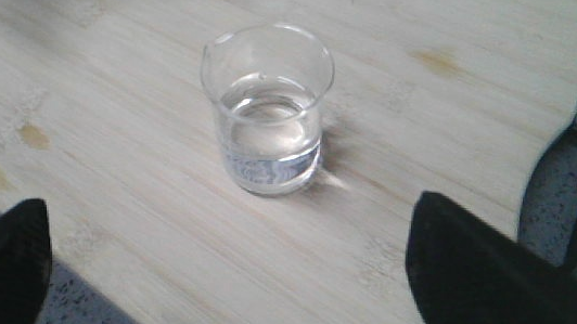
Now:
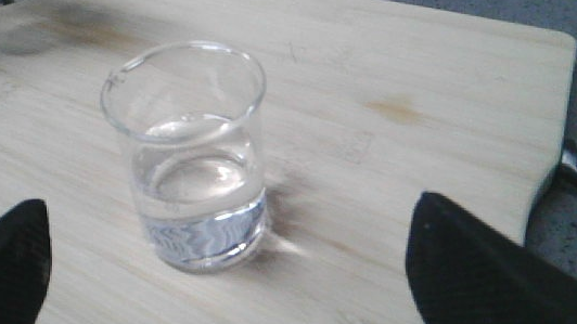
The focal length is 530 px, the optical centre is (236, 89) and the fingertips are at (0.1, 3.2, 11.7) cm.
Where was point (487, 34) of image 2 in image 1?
out of view
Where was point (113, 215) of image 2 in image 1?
[197, 142]
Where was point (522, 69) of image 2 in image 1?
[560, 28]
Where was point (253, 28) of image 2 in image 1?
out of view
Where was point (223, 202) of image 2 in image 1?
[288, 148]
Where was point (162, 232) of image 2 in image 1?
[238, 163]
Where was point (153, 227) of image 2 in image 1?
[231, 158]
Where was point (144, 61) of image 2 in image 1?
[232, 36]
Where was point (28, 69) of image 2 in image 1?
out of view
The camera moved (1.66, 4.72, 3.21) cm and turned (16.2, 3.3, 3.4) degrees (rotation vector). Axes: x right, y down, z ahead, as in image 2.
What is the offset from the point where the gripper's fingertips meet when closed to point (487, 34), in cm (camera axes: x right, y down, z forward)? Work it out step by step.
Match in image 1: out of view, so can't triangulate
Depth by eye: about 27.9 cm
Right of the camera = (x - centre x) * depth / focal length = (487 - 236) * 27.9 / 530 = 13.2 cm
Down from the camera = (y - centre y) * depth / focal length = (34 - 89) * 27.9 / 530 = -2.9 cm
Offset = (right, down, depth) - fingertips = (13.2, -2.9, 27.9) - (0.1, 3.2, 11.7) = (13.1, -6.1, 16.2) cm
Would the fingertips close on that exact spot? no
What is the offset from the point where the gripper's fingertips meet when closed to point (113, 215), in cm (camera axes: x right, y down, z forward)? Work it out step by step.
Match in image 1: (197, 142)
Lens distortion: small
Corrected for the turn = (197, 142) rotated by (-16.2, -3.3, -3.4) degrees = (170, 306)
Shift in y = 306 - 215 = 91 px
Pixels from centre = 306 - 89 = 217 px
Depth = (focal length * move down - pixels from centre * move ahead) / shift = (530 * 4.72 - 217 * 3.21) / 91 = (2501.6 - 696.57) / 91 = 1805.03 / 91 = 19.8 cm
Right of the camera = (x - centre x) * depth / focal length = (113 - 236) * 19.8 / 530 = -4.6 cm
Down from the camera = (y - centre y) * depth / focal length = (215 - 89) * 19.8 / 530 = 4.7 cm
Offset = (right, down, depth) - fingertips = (-4.6, 4.7, 19.8) - (0.1, 3.2, 11.7) = (-4.7, 1.5, 8.1) cm
Would the fingertips close on that exact spot? no
